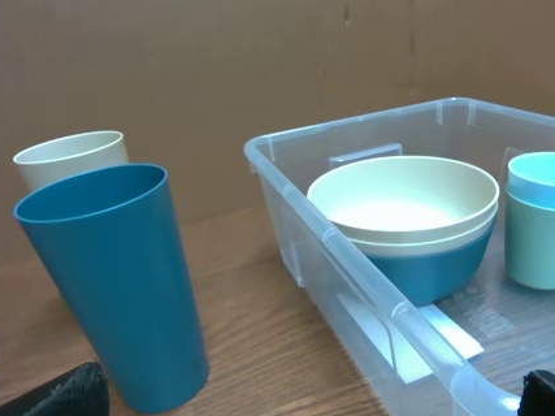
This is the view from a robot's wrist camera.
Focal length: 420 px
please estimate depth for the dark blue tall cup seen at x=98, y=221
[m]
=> roughly 0.230 metres
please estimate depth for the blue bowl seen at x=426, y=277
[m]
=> roughly 0.340 metres
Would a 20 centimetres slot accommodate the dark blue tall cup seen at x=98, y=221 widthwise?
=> yep
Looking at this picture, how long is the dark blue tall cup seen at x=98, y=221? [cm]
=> roughly 17.8 centimetres
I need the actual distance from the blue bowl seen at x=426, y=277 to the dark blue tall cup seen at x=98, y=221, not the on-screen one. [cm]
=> roughly 23.9 centimetres
